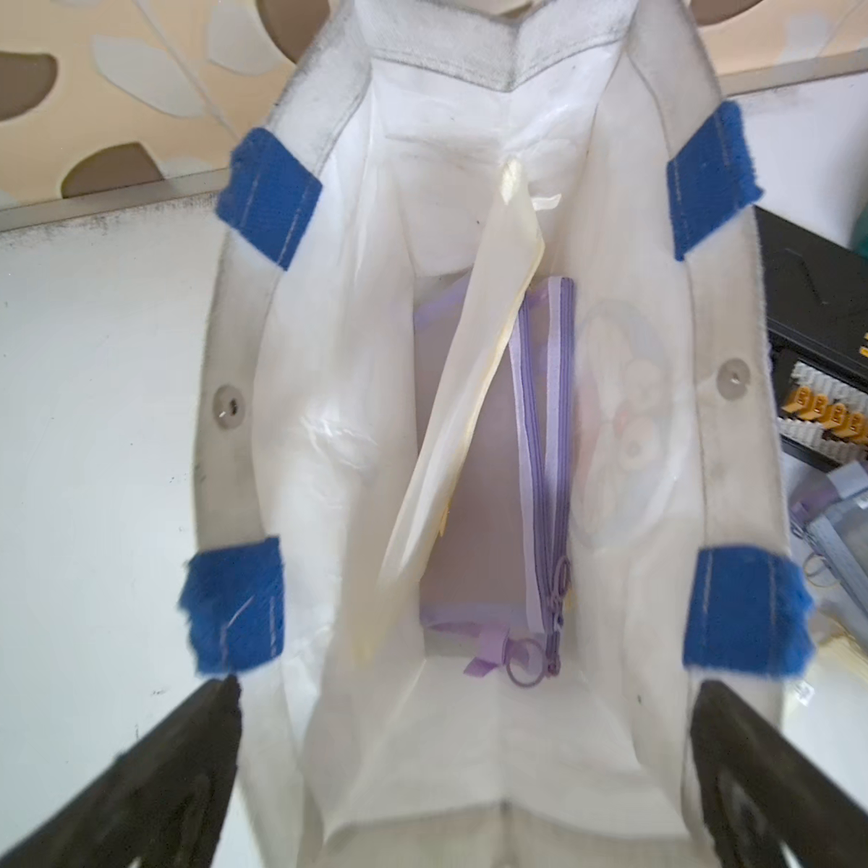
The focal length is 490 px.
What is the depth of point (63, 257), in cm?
42.5
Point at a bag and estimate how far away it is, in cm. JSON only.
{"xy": [449, 118], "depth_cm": 22.5}
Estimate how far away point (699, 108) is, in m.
0.181
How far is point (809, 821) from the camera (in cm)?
6.3
